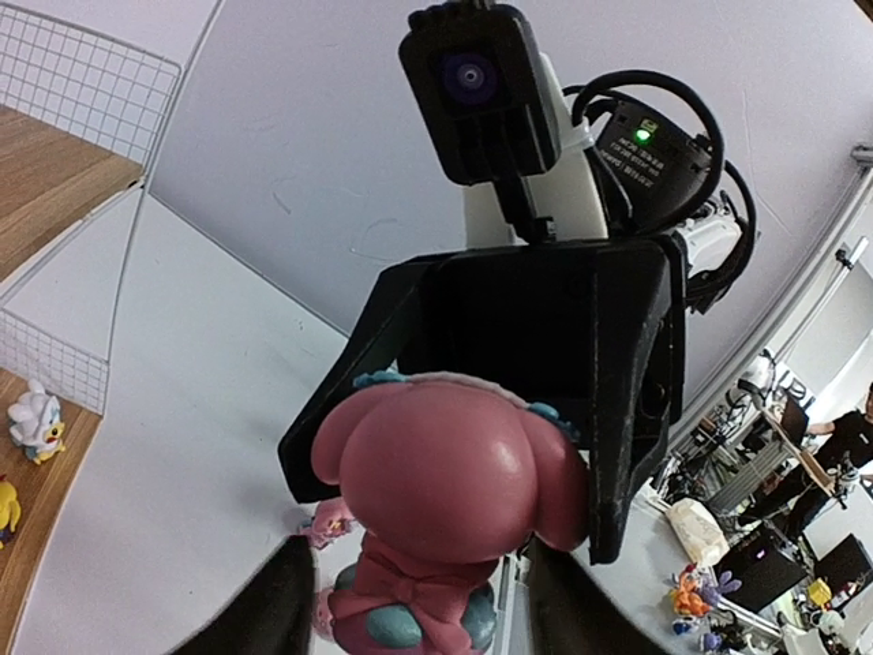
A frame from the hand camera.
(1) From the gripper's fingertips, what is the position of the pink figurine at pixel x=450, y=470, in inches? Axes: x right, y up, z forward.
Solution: (0.2, 1.1, -0.6)
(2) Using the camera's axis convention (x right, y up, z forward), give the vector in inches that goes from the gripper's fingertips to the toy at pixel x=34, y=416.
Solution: (-11.2, -0.7, 6.3)
